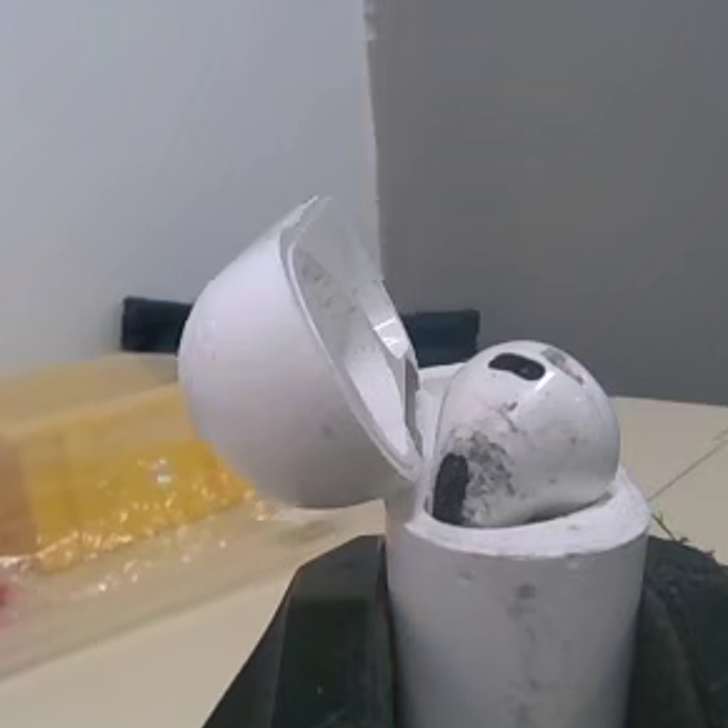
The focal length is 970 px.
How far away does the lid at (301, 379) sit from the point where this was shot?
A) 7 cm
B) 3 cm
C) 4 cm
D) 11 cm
A)
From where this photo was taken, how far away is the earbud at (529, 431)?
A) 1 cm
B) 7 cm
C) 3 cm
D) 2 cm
B)
